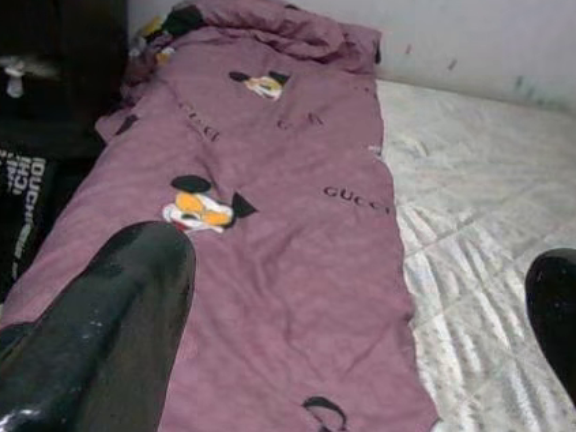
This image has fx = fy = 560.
camera proximity point (331, 186) vs point (30, 93)	Point (331, 186).
real distance point (345, 286) to point (331, 186)	22.8 centimetres.
depth reading for point (493, 176)	99.4 centimetres.
range to point (392, 108)	120.8 centimetres.
depth at point (345, 286)	62.3 centimetres.
estimated depth of point (125, 273)	7.9 centimetres.
measured distance point (125, 273) to point (493, 176)	100.4 centimetres.
point (392, 108) ↔ point (30, 93) distance	72.6 centimetres.
